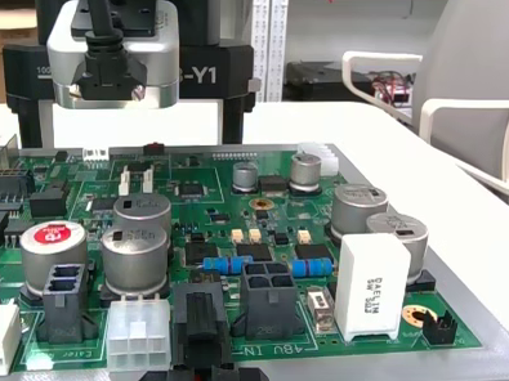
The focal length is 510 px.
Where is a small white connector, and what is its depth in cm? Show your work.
Pixel: (371, 285)
Opposite edges: (367, 333), (377, 234)
Apparent span = √((377 − 367)² + (333 − 234)²) = 100 px
Actual span ≈ 2.7 cm
Depth = focal length × actual span / apparent span = 510 × 2.7 / 100 = 13.8 cm
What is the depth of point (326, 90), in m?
2.37
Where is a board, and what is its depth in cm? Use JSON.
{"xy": [214, 174], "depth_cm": 23.8}
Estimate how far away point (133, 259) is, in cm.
14.7
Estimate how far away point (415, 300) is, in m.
0.15
